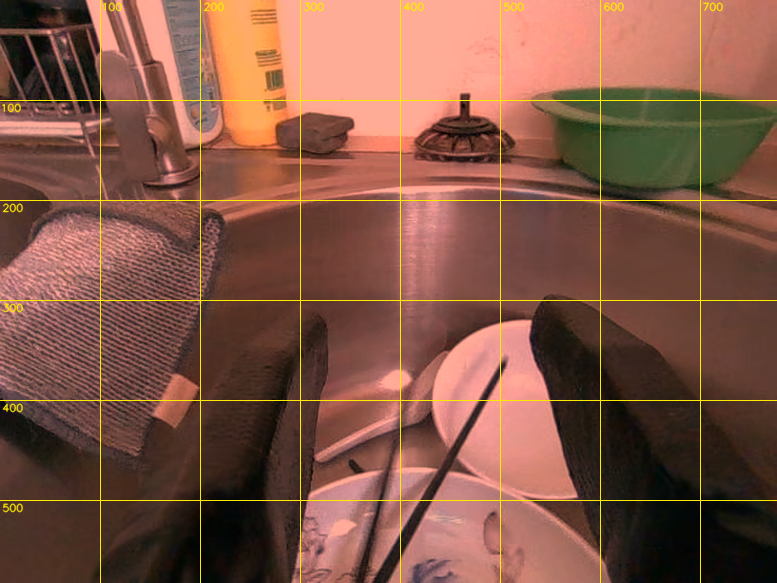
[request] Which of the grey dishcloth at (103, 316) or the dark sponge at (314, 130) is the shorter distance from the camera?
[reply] the grey dishcloth
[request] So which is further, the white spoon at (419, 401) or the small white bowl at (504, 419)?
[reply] the white spoon
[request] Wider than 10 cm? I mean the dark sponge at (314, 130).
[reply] no
